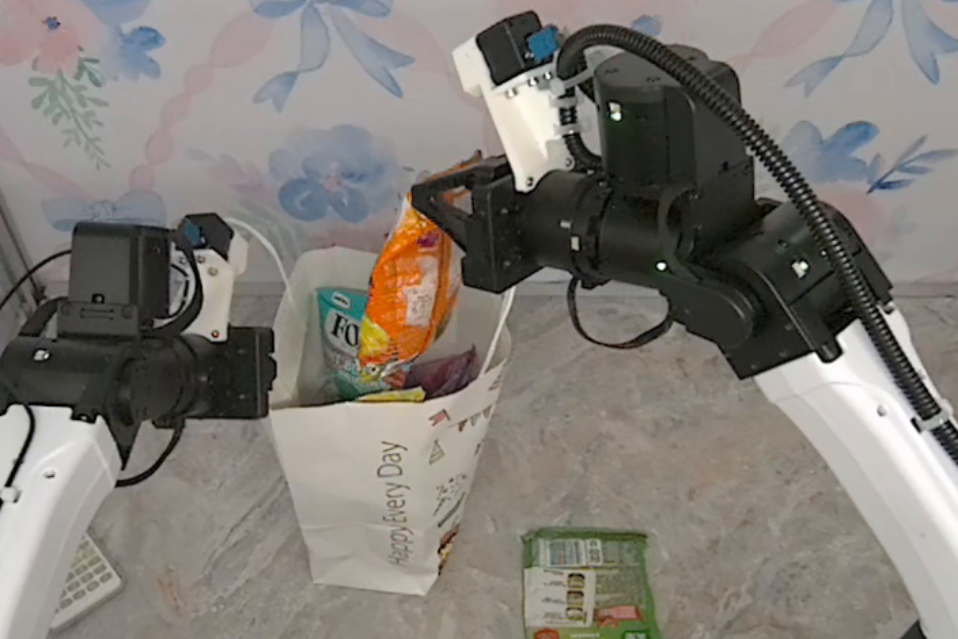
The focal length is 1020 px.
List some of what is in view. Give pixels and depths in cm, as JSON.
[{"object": "white calculator", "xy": [91, 579], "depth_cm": 97.1}]
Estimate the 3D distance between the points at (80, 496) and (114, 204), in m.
0.725
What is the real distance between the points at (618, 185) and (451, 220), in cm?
15.1
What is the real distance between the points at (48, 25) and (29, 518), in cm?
68.4
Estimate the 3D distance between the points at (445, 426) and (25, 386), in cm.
34.8
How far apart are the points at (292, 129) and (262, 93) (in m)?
0.049
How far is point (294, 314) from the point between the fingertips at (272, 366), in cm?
6.9
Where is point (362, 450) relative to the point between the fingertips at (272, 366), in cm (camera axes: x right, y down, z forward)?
7.4, 6.8, -1.2
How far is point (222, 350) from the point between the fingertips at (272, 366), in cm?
10.5
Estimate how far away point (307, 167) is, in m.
1.145
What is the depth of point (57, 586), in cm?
51.0
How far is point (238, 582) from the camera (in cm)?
98.4
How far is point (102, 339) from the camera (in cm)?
61.5
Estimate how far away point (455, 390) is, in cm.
79.2
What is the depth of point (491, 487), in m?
1.057
